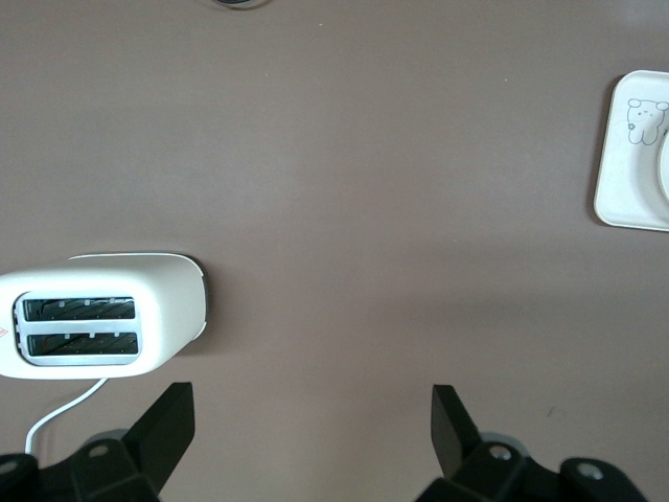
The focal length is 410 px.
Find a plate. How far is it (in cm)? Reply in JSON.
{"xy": [632, 182], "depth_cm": 59.4}
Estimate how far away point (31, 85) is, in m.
0.582
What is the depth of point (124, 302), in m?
0.502
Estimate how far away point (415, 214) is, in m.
0.603
